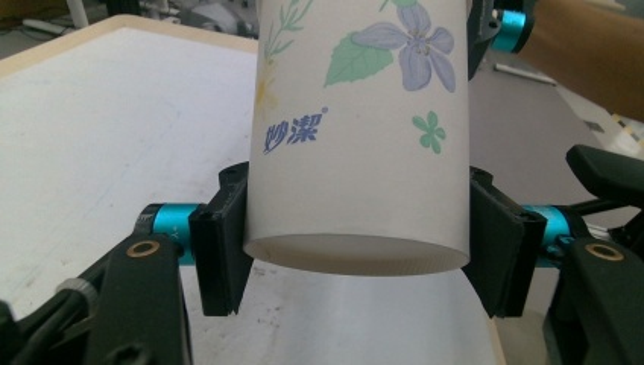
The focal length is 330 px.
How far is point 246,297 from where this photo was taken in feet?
0.703

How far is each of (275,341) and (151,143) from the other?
22.5 cm

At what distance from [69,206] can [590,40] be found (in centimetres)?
43.0

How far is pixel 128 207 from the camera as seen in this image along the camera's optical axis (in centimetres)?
25.4

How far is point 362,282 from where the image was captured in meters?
0.237

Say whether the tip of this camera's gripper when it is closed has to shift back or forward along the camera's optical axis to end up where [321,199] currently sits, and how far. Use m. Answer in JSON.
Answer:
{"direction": "back", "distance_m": 0.055}

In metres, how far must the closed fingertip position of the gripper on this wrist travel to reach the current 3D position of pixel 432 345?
0.149

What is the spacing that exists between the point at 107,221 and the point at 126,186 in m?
0.039

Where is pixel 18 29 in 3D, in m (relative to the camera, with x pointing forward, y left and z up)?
(1.817, 1.678, 0.844)

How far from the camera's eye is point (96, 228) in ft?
0.771

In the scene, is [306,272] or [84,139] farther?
[84,139]

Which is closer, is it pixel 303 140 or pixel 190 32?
pixel 303 140

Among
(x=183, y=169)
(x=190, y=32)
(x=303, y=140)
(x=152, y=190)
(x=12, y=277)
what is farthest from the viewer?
(x=190, y=32)

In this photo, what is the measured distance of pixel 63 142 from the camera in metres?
0.297

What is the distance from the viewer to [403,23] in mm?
63

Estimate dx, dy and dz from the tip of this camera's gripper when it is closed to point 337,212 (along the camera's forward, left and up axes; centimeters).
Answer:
(-5.6, 0.7, 0.2)

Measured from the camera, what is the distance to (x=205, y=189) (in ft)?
0.924

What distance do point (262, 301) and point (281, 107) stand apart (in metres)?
0.178

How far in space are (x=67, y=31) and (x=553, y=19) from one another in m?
2.322

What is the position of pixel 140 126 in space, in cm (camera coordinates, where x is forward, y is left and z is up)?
(33.4, 18.5, 5.6)

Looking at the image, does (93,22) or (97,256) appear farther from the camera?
(93,22)

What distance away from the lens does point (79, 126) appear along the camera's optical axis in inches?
12.53

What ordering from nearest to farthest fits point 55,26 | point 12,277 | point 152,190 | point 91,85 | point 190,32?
point 12,277 < point 152,190 < point 91,85 < point 190,32 < point 55,26

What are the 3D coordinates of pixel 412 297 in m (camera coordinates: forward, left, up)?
(0.234, -0.064, -0.082)

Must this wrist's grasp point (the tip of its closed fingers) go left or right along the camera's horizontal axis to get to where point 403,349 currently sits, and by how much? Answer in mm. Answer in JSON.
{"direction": "right", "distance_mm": 41}

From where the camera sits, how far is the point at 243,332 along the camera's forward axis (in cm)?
19.7

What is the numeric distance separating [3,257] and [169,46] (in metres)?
0.384
